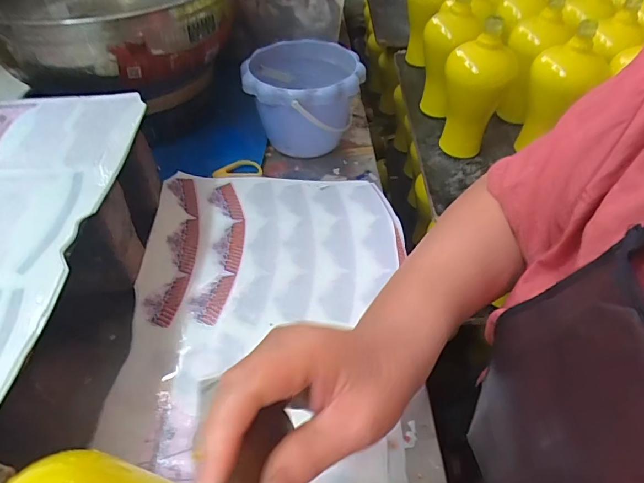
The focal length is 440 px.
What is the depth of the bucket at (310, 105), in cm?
59.9
